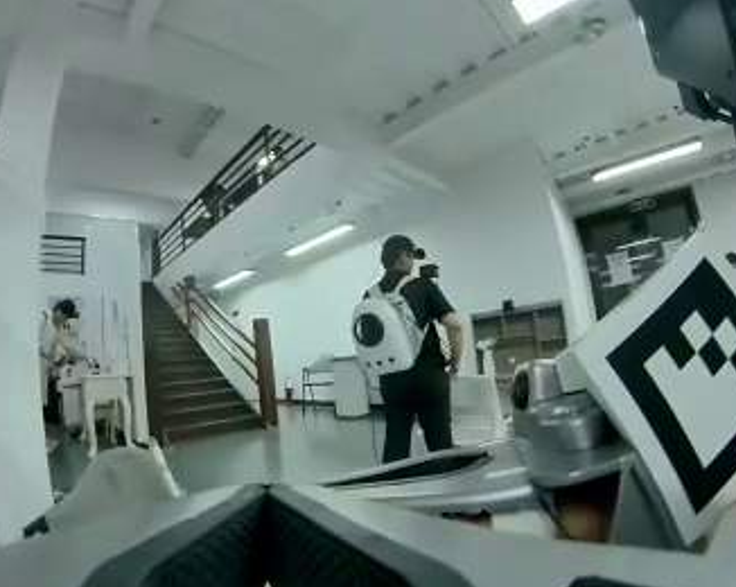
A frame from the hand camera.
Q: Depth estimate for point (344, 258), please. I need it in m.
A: About 4.29 m.
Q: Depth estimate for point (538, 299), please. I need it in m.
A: About 3.15 m.
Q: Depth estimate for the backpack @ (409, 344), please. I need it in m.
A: About 1.83 m.
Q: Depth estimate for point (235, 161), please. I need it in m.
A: About 4.40 m.
